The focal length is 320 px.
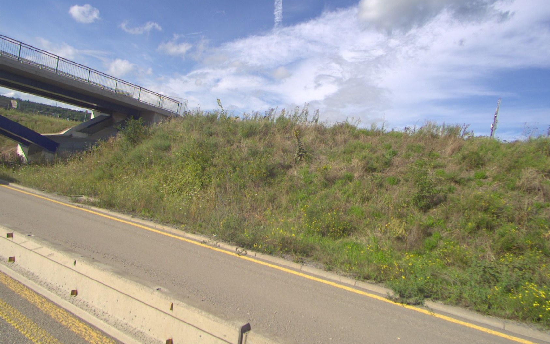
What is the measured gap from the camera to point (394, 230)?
27.8 ft

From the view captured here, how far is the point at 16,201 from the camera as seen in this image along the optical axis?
878cm

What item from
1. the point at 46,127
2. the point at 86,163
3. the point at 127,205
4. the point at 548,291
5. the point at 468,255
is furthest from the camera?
the point at 46,127

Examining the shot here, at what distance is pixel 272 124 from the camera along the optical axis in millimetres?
16531

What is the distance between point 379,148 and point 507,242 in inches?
271

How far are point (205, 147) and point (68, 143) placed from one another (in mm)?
19400

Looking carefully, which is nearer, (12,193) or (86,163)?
(12,193)

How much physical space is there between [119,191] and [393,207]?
8318 mm

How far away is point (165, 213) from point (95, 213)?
1.90 metres

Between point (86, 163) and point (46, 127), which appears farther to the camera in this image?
point (46, 127)

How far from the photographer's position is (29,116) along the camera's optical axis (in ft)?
139

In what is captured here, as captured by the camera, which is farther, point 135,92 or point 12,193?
point 135,92

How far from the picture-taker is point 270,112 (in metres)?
18.5

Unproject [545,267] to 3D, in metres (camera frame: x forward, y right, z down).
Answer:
(6.37, 5.21, 1.77)

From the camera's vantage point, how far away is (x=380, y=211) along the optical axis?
31.1 feet

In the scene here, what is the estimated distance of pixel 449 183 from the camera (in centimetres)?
1030

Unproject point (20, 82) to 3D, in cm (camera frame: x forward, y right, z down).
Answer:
(2432, -1974, -668)

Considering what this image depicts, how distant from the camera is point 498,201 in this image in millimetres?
8764

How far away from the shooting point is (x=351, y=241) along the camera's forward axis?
7.86 metres

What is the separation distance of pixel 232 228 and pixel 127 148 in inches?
494

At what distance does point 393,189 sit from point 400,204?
17.7 inches

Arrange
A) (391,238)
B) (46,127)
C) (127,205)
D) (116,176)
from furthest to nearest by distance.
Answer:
1. (46,127)
2. (116,176)
3. (127,205)
4. (391,238)

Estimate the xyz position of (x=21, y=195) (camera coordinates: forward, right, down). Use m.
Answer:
(10.02, -8.17, 0.73)
